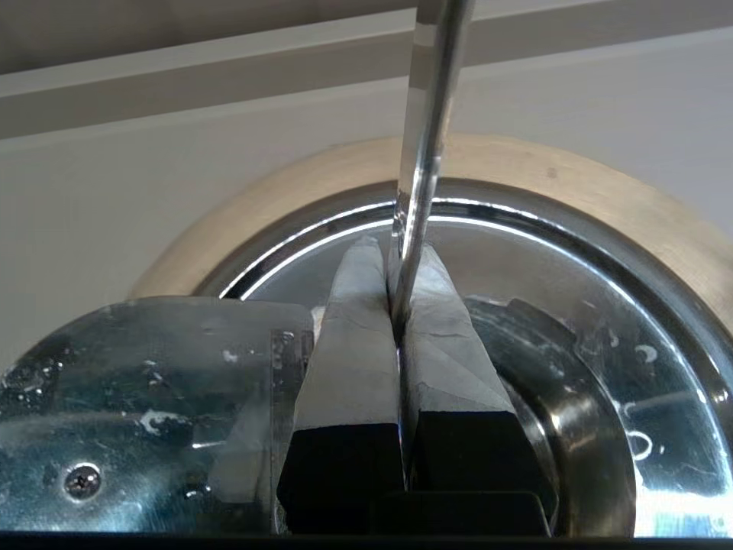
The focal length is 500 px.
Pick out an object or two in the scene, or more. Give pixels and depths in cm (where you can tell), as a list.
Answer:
- shiny screwed plate (122, 412): 16.9 cm
- stainless lid (679, 428): 18.5 cm
- hook-tipped ladle handle (427, 114)

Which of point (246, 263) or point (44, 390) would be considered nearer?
point (44, 390)

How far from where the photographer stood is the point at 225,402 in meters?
0.181

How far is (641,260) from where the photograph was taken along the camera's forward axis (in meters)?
0.213

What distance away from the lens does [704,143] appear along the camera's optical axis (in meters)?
0.243

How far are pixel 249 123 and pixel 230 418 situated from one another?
0.534 feet

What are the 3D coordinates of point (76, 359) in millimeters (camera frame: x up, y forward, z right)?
(-30, 172, -105)

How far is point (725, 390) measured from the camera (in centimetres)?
18.9

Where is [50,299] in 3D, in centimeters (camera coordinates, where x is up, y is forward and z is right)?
(-1.2, 23.4, -15.5)

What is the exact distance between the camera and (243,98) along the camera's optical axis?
0.272 metres

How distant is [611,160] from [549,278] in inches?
2.97

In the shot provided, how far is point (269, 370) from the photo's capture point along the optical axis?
194 mm

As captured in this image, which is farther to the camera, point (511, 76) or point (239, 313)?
point (511, 76)

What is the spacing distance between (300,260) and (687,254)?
0.166 metres

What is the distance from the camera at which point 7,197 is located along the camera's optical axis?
0.857 feet

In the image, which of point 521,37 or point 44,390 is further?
point 521,37

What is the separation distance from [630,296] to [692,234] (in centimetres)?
4.1

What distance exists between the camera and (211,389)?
0.181 meters
